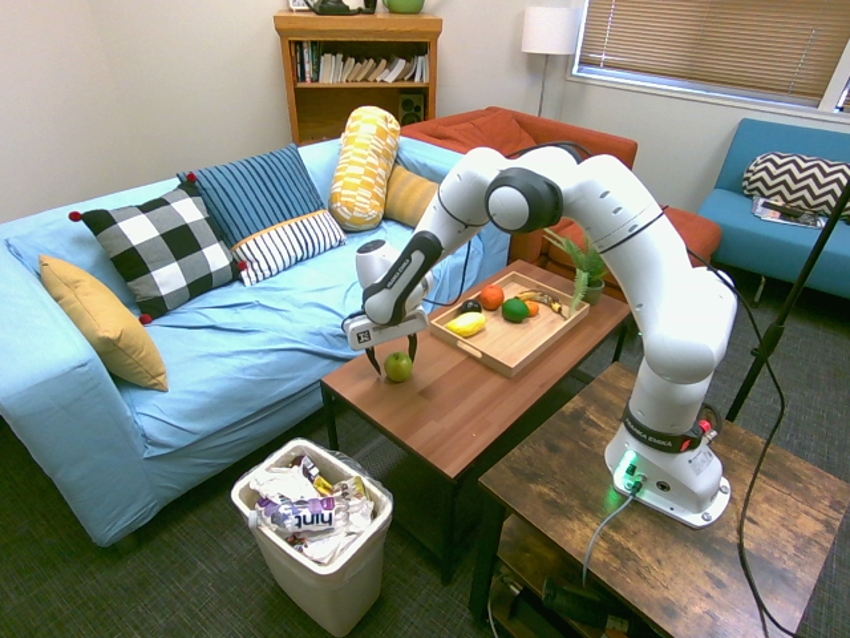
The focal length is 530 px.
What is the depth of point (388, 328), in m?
1.270
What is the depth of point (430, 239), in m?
0.963
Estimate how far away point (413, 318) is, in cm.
128.2
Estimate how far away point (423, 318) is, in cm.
128.4
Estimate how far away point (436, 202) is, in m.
0.965
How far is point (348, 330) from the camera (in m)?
1.242
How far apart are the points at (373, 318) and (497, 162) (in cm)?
40.3
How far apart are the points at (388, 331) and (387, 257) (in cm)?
21.0
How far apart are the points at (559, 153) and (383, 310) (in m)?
0.447
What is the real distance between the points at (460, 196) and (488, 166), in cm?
7.0
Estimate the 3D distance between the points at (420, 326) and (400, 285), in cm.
28.1
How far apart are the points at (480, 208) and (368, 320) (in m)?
0.441
